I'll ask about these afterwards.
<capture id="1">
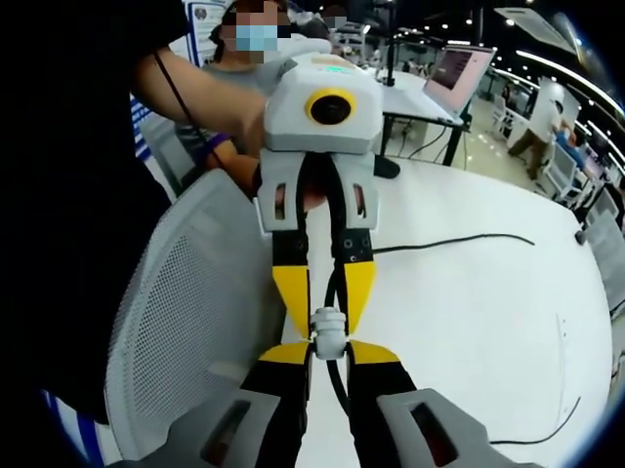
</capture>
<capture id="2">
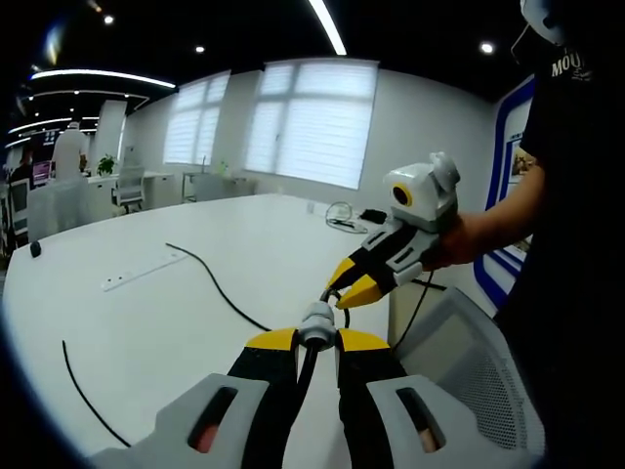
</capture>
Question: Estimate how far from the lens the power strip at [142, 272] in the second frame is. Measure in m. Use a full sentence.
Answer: Along the camera's viewing axis, the power strip at [142, 272] in the second frame is 0.392m out.

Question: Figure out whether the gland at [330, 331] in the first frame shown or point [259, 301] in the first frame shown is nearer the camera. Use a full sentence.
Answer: Of point [259, 301] in the first frame shown and the gland at [330, 331] in the first frame shown, the one in front from the camera's view is the gland at [330, 331] in the first frame shown.

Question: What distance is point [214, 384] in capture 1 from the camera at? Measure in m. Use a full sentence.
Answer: The photo places point [214, 384] in capture 1 at a depth of 0.195m.

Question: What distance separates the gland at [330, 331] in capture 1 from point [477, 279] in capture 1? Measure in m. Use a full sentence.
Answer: The actual distance between the gland at [330, 331] in capture 1 and point [477, 279] in capture 1 is close to 0.314m.

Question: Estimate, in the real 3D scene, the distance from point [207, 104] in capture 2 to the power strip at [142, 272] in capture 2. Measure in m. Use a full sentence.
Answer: Measured in 3D, the distance from point [207, 104] in capture 2 to the power strip at [142, 272] in capture 2 is 4.003m.

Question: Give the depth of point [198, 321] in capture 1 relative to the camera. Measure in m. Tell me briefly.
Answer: Point [198, 321] in capture 1 appears at a camera distance of 0.211m.

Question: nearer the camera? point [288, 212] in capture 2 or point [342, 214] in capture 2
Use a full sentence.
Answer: Of the two, point [288, 212] in capture 2 and point [342, 214] in capture 2, the one nearest the camera is point [288, 212] in capture 2.

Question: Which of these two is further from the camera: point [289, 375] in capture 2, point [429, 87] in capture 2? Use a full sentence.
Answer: Of point [289, 375] in capture 2 and point [429, 87] in capture 2, the one farther from the camera is point [429, 87] in capture 2.

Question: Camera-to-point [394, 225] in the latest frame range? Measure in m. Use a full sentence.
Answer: Point [394, 225] in the latest frame appears at a camera distance of 0.252m.

